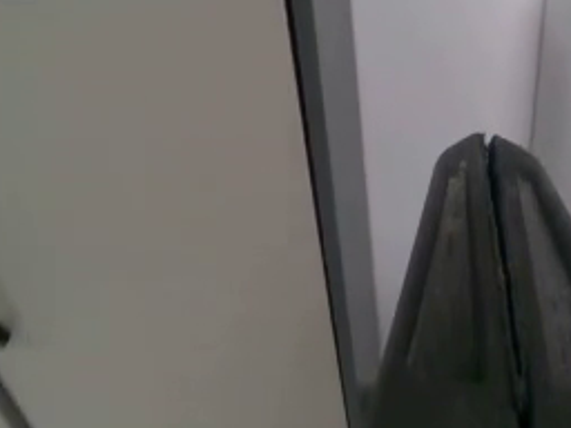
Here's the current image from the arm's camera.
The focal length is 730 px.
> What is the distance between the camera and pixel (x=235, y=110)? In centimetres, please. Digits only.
37.0
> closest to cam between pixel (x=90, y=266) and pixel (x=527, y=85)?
pixel (x=90, y=266)
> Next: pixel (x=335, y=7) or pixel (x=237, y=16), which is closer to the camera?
pixel (x=237, y=16)
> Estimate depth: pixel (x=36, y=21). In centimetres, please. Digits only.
35.5
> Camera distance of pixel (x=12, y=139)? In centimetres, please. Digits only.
40.2
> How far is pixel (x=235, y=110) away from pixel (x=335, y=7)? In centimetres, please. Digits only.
11.4
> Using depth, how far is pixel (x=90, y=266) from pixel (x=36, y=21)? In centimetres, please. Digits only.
15.7
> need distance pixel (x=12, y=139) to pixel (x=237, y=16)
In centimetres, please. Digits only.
14.0
